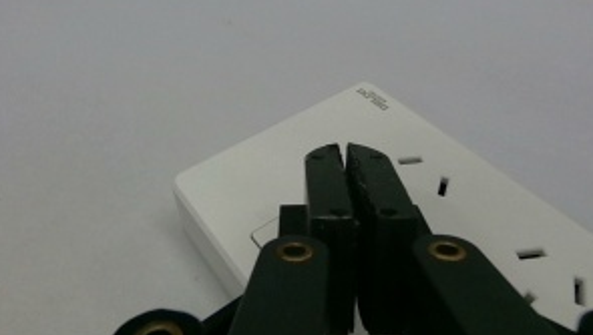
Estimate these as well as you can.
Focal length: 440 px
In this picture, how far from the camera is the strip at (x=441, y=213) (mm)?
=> 125 mm.
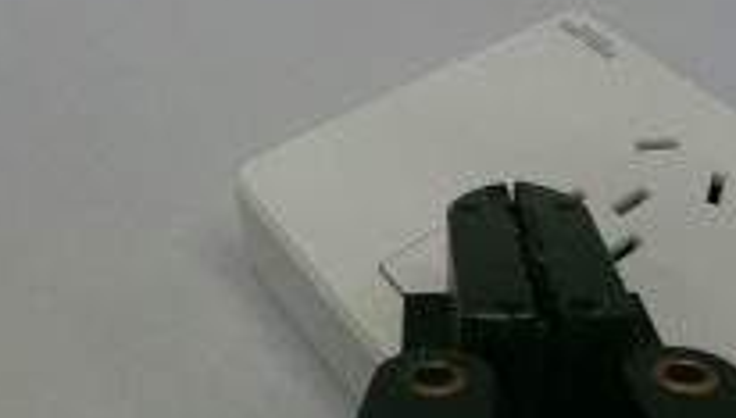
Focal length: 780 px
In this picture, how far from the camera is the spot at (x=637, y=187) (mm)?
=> 130 mm.
